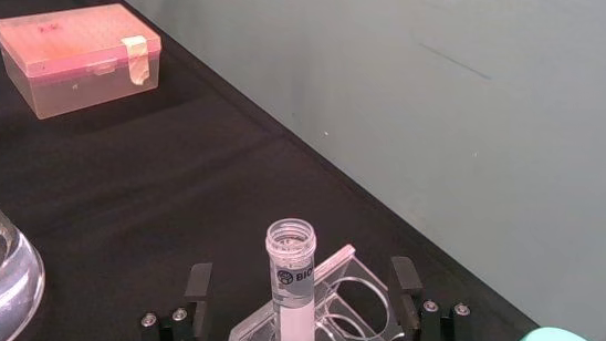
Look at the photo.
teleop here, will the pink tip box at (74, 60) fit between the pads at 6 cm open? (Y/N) N
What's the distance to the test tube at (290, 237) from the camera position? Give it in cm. 16 cm
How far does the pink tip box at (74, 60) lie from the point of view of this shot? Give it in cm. 35 cm
